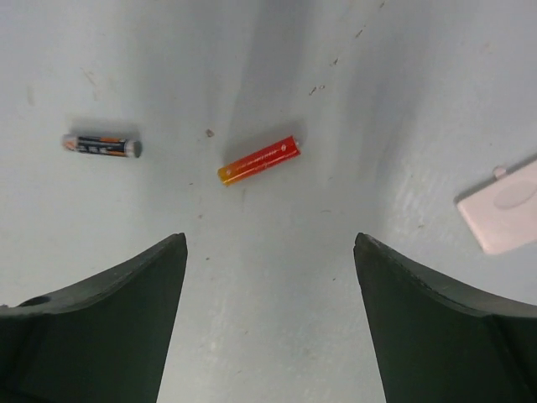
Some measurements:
* **the little red cylindrical battery at (284, 150) fingertip range:** 43 millimetres
* **the dark grey battery at (103, 146) distance (gripper tips):** 102 millimetres
